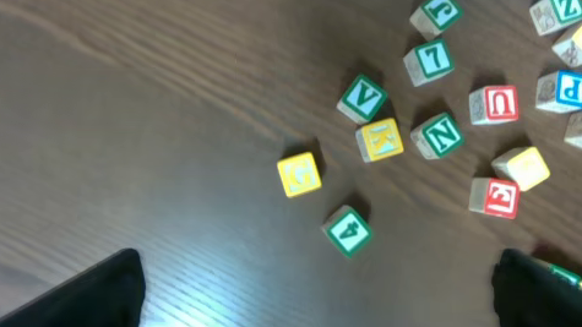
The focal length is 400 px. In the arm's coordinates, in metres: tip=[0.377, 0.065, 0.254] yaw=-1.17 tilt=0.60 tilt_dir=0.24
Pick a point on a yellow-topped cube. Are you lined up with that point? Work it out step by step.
Yellow-topped cube: at (297, 168)
Spot straight below the gripper: (281, 208)
Gap right in the image ≈ 0.010 m
Gap up in the image ≈ 0.035 m
Image right, in the arm's axes = (cos(yaw), sin(yaw)) = (cos(-1.17), sin(-1.17)) = (0.390, -0.921)
Image up, in the arm's axes = (-sin(yaw), cos(yaw)) = (0.921, 0.390)
Move = gap right · image right + gap up · image up = 0.010 · (0.390, -0.921) + 0.035 · (0.921, 0.390) = (0.036, 0.004) m
Goal = tip + move = (0.377, 0.065) + (0.036, 0.004) = (0.413, 0.069) m
Distance to move = √(0.036² + 0.004²) = 0.036 m
Lined up (within 0.02 m)? 0.036 ≥ 0.02, so no
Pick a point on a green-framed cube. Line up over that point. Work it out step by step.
Green-framed cube: at (359, 104)
Spot straight below the gripper: (281, 208)
Gap right in the image ≈ 0.063 m
Gap up in the image ≈ 0.089 m
Image right, in the arm's axes = (cos(yaw), sin(yaw)) = (cos(-1.17), sin(-1.17)) = (0.390, -0.921)
Image up, in the arm's axes = (-sin(yaw), cos(yaw)) = (0.921, 0.390)
Move = gap right · image right + gap up · image up = 0.063 · (0.390, -0.921) + 0.089 · (0.921, 0.390) = (0.107, -0.023) m
Goal = tip + move = (0.377, 0.065) + (0.107, -0.023) = (0.484, 0.042) m
Distance to move = √(0.107² + (-0.023)²) = 0.109 m
Already lined up (within 0.02 m)? 0.109 ≥ 0.02, so no
